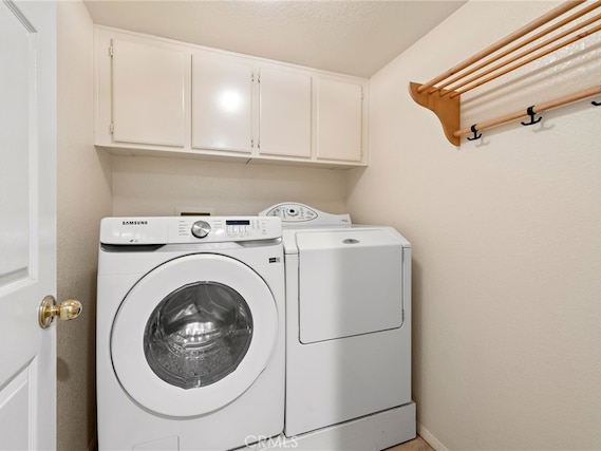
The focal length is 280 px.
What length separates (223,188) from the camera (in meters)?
2.01

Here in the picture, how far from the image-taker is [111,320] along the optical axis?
3.32ft

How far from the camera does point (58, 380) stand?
1.02 meters

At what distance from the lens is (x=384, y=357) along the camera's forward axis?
1485 millimetres

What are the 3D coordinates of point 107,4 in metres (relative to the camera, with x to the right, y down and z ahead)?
(-0.94, -1.07, 1.30)

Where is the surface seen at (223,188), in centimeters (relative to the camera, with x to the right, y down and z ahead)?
(-57, -27, 201)

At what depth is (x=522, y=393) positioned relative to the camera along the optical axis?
3.80ft

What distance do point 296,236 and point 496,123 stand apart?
0.98 metres

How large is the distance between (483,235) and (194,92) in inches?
66.8

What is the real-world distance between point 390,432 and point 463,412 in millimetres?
384

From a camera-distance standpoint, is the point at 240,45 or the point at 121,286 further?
the point at 240,45

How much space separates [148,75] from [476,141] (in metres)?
1.73

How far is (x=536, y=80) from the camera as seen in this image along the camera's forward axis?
1105 mm

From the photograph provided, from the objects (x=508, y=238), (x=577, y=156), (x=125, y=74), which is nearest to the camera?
(x=577, y=156)

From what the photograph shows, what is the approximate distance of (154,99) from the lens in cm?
152

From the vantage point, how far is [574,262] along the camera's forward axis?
1009 mm

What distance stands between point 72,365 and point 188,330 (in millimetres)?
470

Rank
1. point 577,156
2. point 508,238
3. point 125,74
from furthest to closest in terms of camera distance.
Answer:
1. point 125,74
2. point 508,238
3. point 577,156

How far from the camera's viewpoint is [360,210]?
2180 mm

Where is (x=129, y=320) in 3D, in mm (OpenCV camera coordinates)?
(-649, 359, 1016)

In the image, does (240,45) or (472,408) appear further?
(240,45)

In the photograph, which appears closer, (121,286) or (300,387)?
(121,286)

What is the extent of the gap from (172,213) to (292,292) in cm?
109
